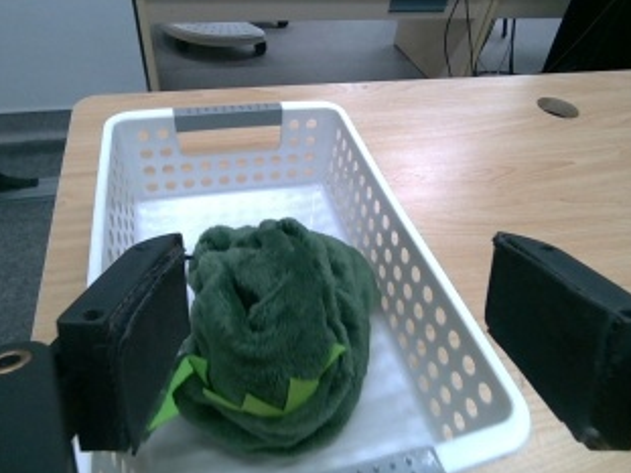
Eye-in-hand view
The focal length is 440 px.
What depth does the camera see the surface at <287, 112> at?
12.9 inches.
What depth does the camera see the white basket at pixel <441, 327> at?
8.9 inches.
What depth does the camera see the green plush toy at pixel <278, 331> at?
6.6 inches.
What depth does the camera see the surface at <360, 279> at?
10.8 inches.
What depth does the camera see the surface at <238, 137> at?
14.4 inches.
